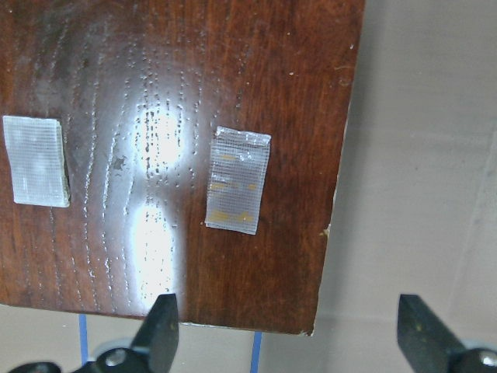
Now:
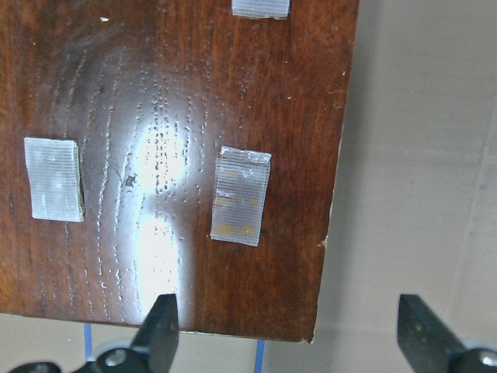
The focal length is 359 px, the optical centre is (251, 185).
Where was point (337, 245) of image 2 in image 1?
[338, 233]
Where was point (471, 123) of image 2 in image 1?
[481, 106]
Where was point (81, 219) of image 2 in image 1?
[66, 204]
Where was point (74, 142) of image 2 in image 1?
[56, 121]
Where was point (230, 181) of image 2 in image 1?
[226, 164]
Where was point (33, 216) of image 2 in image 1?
[15, 201]
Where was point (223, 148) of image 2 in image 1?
[218, 128]
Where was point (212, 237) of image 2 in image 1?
[207, 224]
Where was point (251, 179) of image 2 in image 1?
[250, 162]
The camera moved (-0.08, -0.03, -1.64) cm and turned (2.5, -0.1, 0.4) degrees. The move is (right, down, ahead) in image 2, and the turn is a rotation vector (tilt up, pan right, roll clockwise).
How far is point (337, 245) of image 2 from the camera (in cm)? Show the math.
Same point in image 1: (338, 233)
Lens distortion: small
With the camera's turn undone = (338, 233) rotated by (-2.5, 0.1, -0.4) degrees = (340, 248)
Shift in x = 340 - 337 = 3 px, too small to triangulate
Depth ~ 45.3 cm
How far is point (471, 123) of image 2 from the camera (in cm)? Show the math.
Same point in image 1: (481, 106)
Lens distortion: small
With the camera's turn undone = (481, 106) rotated by (-2.5, 0.1, -0.4) degrees = (479, 121)
Shift in x = 479 - 471 = 8 px, too small to triangulate
Depth ~ 40.9 cm
